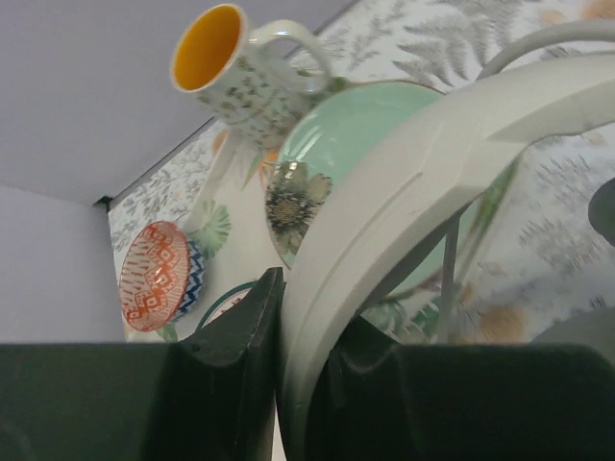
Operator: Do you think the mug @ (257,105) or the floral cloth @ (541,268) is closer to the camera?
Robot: floral cloth
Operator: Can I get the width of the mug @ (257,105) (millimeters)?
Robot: 134
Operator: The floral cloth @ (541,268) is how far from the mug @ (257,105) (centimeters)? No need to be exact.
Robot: 27
